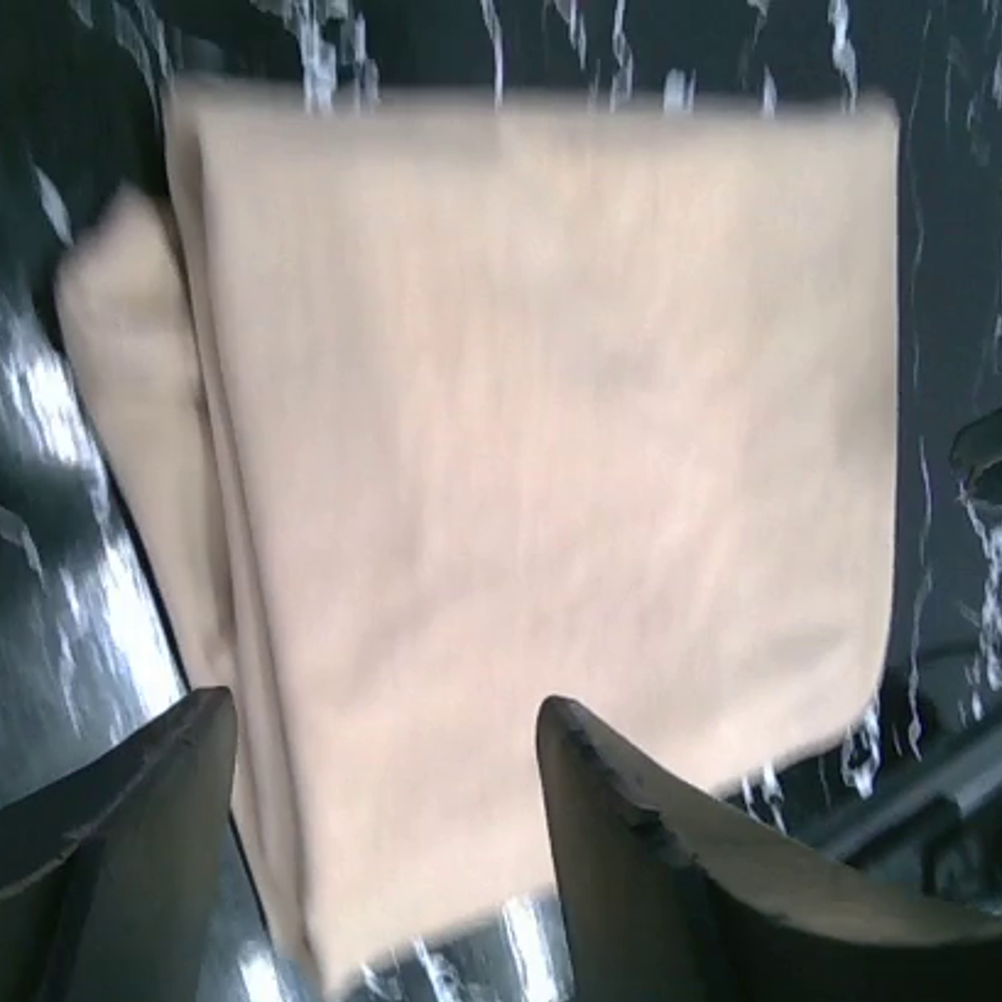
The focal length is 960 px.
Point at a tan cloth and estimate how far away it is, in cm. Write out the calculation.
Pixel: (532, 427)
Opposite edges: (477, 101), (477, 917)
Apparent size = 917 - 101 = 816 px
Physical size ~ 22.0 cm
Depth = focal length * physical size / apparent size = 960 * 22.0 / 816 = 25.9 cm
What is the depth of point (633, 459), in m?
0.272
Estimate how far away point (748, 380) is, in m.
0.287
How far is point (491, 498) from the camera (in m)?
0.249
